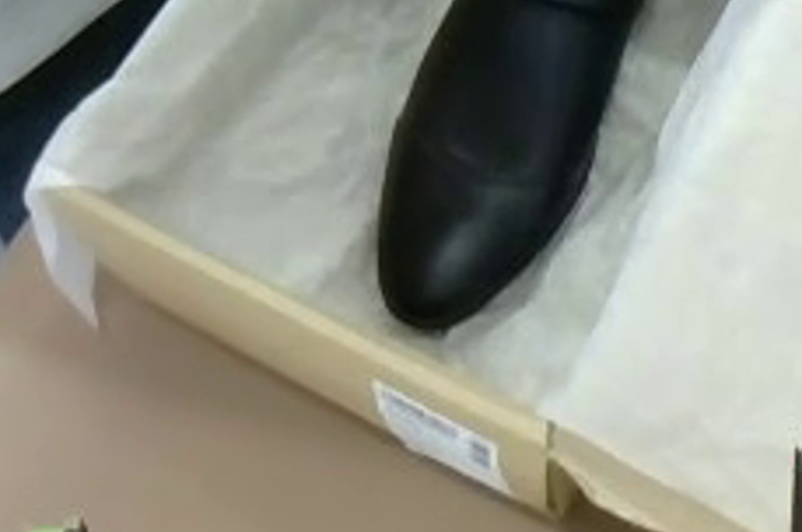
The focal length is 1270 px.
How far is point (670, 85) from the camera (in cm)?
57.9
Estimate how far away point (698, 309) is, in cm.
41.2
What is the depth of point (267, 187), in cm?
58.0
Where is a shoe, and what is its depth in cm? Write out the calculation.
Location: (499, 127)
Edge pixels: (450, 9), (613, 74)
Apparent span = √((613 - 450)² + (74 - 9)²) = 175 px
Physical span ≈ 7.4 cm
Depth = focal length × physical span / apparent span = 1270 × 7.4 / 175 = 53.7 cm
